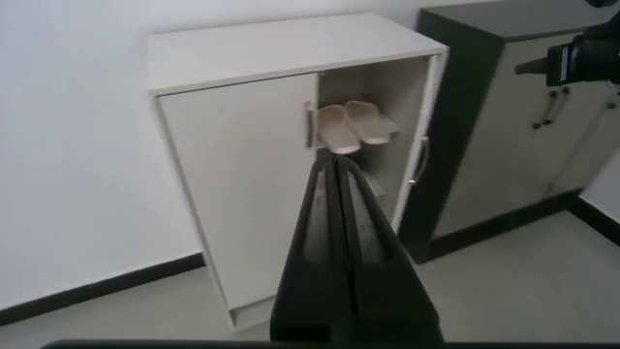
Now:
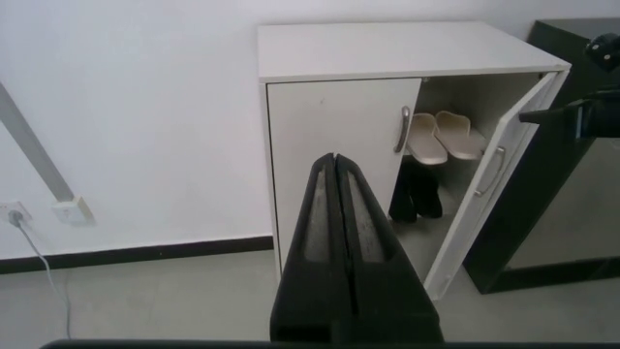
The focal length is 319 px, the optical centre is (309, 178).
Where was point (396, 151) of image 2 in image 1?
[308, 146]
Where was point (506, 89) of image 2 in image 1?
[400, 74]
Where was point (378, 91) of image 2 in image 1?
[277, 90]
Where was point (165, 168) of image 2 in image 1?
[74, 199]
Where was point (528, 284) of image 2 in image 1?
[456, 246]
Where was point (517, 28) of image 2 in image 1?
[406, 16]
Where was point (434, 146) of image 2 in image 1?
[346, 136]
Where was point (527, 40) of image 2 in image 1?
[414, 26]
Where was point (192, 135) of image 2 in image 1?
[99, 159]
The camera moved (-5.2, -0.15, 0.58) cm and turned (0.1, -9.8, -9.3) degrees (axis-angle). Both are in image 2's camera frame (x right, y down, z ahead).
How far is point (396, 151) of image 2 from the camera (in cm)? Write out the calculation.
Same point in image 1: (308, 146)
Lens distortion: small
With the camera's turn undone = (308, 146) rotated by (-0.1, 9.8, 9.3) degrees = (368, 151)
Parallax in x = 368 − 396 = -28 px
Pixels from centre = 368 − 309 = 59 px
Depth = (focal length × move right − pixels from centre × move ahead) ÷ parallax = (319 × (-5.2) − 59 × 0.58) ÷ (-28) = (-1658.8 − 34.22) ÷ (-28) = -1693.02 ÷ (-28) = 60.5 cm
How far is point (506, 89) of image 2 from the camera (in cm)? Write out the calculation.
Same point in image 1: (400, 74)
Lens distortion: small
With the camera's turn undone = (400, 74) rotated by (-0.1, 9.8, 9.3) degrees = (480, 89)
Parallax in x = 480 − 506 = -26 px
Pixels from centre = 480 − 309 = 171 px
Depth = (focal length × move right − pixels from centre × move ahead) ÷ parallax = (319 × (-5.2) − 171 × 0.58) ÷ (-26) = (-1658.8 − 99.18) ÷ (-26) = -1757.98 ÷ (-26) = 67.6 cm
